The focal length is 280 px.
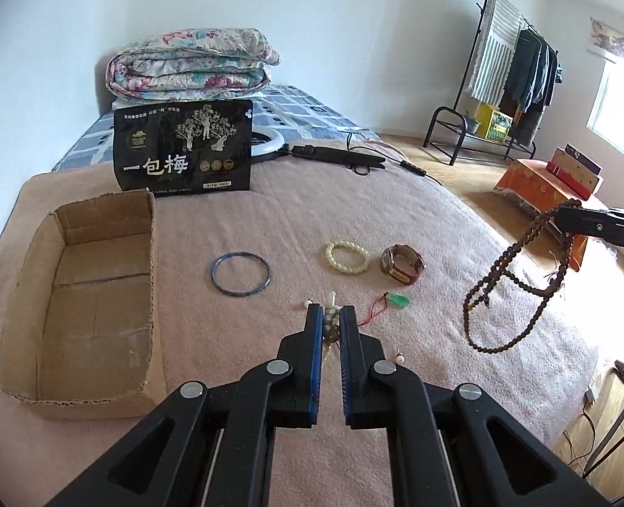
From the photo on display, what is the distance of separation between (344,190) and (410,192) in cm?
15.1

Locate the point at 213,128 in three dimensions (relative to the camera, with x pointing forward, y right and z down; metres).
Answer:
(0.387, -0.158, -0.194)

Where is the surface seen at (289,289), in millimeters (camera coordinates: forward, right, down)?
(310, -25, 40)

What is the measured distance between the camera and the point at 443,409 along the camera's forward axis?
6.3cm

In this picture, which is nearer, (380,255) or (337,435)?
(337,435)

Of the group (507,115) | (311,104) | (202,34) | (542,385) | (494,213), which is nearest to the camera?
(542,385)

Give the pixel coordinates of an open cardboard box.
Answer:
(148, 275)

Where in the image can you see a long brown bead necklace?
[508,283]

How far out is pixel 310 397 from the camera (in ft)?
0.24

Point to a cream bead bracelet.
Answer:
(347, 256)

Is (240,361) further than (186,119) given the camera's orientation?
No

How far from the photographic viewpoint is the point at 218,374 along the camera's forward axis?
22.3 centimetres

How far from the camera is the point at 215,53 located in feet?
2.75

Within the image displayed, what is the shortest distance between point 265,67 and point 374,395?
4.107ft

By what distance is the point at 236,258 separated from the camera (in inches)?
13.15

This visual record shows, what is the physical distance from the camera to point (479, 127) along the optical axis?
178.8 centimetres

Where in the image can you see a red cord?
[369, 318]

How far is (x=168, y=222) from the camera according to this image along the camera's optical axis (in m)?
0.36

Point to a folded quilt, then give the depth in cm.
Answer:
[189,62], 83.7 cm

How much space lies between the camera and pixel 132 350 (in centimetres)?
21.3

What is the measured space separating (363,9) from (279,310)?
191.2 cm

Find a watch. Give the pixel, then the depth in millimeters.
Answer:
(402,265), 368 millimeters

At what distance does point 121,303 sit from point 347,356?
0.885 ft
